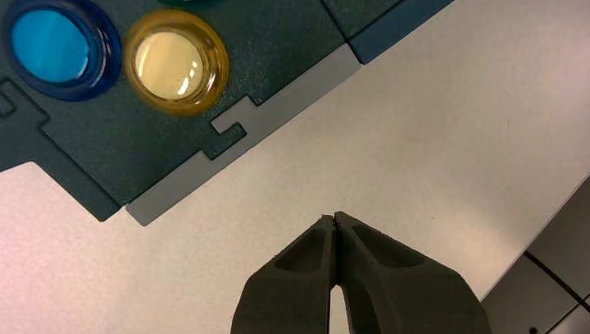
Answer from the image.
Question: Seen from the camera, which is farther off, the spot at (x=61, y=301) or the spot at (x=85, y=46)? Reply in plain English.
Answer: That's the spot at (x=61, y=301).

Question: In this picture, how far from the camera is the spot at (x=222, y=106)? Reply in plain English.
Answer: It's 12.2 centimeters away.

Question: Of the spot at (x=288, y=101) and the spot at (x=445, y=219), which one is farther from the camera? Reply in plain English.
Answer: The spot at (x=445, y=219) is more distant.

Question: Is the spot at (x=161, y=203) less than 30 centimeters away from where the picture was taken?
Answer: Yes.

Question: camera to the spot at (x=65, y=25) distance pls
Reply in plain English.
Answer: Looks like 10.4 centimeters.

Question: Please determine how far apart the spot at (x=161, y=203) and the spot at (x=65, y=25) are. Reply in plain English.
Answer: About 6.3 centimeters.

